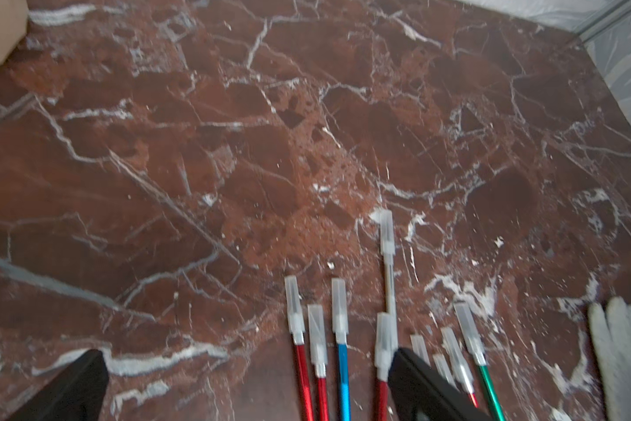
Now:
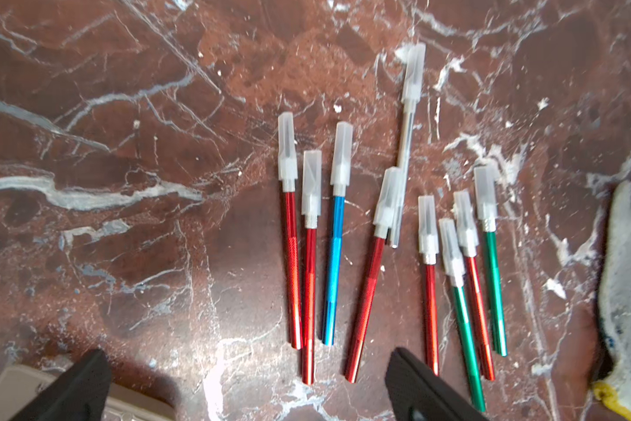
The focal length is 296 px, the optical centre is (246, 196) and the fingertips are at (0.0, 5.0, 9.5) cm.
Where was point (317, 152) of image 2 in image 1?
[318, 306]
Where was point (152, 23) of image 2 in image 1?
[189, 217]
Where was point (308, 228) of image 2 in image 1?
[318, 377]
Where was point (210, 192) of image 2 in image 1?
[233, 349]
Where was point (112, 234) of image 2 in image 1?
[154, 396]
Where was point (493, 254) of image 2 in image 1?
[490, 388]
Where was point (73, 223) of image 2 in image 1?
[123, 387]
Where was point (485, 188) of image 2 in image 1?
[466, 322]
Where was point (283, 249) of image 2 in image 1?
[299, 399]
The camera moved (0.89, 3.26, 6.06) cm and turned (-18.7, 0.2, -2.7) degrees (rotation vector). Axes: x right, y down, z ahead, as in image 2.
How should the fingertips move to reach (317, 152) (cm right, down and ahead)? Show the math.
Match in image 1: (318, 306)
Lens distortion: small, but non-square pixels can throw off triangulation
Estimated depth ≈ 19.6 cm
Right of the camera ≈ 4.7 cm
Down from the camera ≈ -2.7 cm
Offset = (right, down, depth) − fingertips = (4.7, -2.7, 19.6) − (0.0, 5.0, 9.5) = (4.7, -7.7, 10.1) cm
Between the fingers? no
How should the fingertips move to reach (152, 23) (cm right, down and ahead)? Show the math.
Match in image 1: (189, 217)
Lens distortion: small, but non-square pixels can throw off triangulation
Estimated depth ≈ 18.0 cm
Right of the camera ≈ -5.7 cm
Down from the camera ≈ -9.9 cm
Offset = (right, down, depth) − fingertips = (-5.7, -9.9, 18.0) − (0.0, 5.0, 9.5) = (-5.7, -14.9, 8.5) cm
Between the fingers? no
